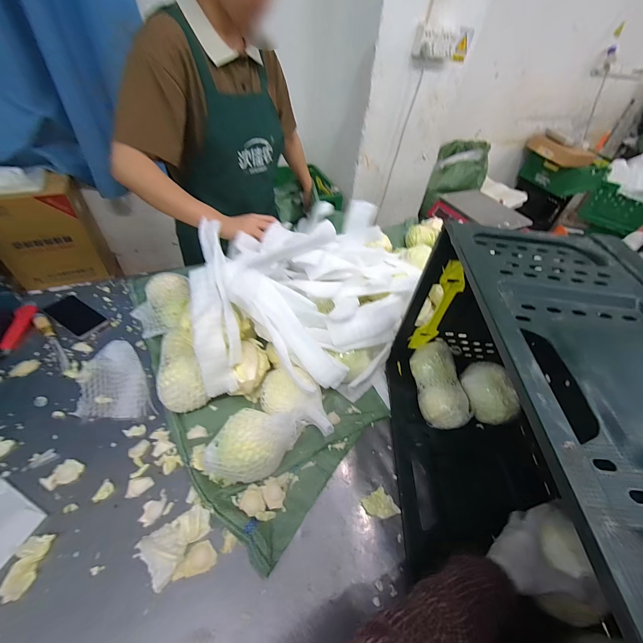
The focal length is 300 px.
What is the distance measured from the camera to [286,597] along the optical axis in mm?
452

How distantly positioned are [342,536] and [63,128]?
1.555 metres

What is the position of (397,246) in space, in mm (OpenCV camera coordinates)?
(268, -264, 1070)

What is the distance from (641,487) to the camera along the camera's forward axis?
23.4 centimetres

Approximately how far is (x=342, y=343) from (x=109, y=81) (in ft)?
4.160

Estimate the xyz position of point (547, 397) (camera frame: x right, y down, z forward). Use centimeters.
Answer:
(19.8, 6.6, 26.7)

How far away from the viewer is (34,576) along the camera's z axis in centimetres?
42.7

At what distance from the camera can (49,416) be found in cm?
58.6

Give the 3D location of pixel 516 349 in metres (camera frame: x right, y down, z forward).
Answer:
(0.192, 0.027, 0.300)

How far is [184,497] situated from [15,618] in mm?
223

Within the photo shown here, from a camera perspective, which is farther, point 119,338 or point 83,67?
point 83,67

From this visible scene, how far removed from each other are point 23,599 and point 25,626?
31 millimetres

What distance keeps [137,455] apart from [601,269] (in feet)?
2.643

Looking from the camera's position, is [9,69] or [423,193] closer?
[9,69]

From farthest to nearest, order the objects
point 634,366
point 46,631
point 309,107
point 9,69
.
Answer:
1. point 309,107
2. point 9,69
3. point 46,631
4. point 634,366

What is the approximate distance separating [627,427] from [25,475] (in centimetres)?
81.9

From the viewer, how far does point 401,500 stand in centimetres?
54.9

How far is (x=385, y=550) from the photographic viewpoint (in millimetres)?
504

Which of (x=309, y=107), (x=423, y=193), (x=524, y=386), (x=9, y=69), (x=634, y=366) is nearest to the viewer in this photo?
(x=524, y=386)

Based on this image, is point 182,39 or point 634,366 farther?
point 182,39

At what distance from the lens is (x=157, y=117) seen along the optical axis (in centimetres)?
63.7

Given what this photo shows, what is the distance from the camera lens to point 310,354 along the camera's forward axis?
0.593 metres

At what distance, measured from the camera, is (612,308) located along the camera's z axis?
37.4cm
